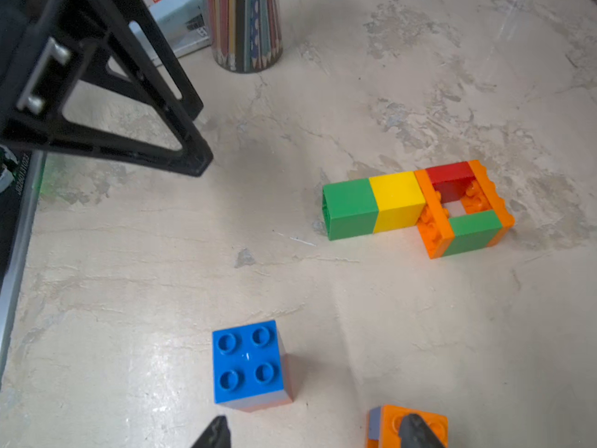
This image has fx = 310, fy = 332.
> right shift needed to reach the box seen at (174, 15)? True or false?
False.
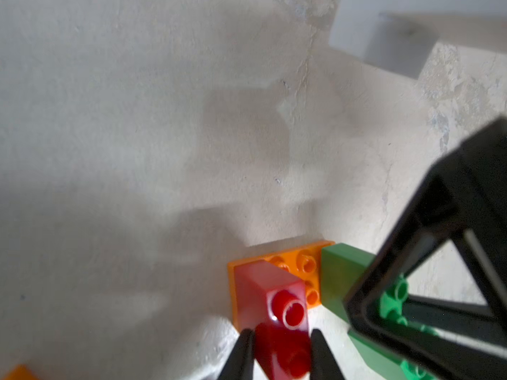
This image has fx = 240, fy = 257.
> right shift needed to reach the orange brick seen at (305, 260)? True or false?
True.
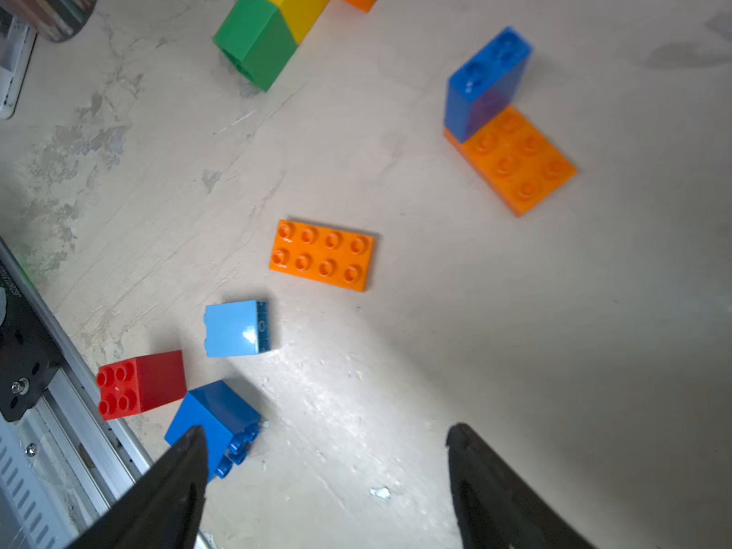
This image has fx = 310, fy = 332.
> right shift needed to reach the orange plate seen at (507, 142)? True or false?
True.
